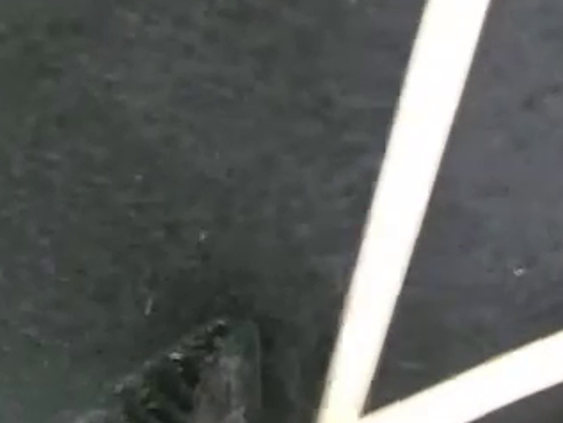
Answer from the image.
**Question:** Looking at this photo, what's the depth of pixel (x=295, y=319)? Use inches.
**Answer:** 5.2

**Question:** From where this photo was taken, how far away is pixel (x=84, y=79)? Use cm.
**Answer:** 12.0

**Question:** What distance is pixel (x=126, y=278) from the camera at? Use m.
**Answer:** 0.132

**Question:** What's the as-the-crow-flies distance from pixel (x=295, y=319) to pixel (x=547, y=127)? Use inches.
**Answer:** 2.0

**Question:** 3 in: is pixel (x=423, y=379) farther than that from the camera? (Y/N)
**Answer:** Y.

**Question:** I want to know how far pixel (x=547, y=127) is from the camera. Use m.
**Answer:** 0.114

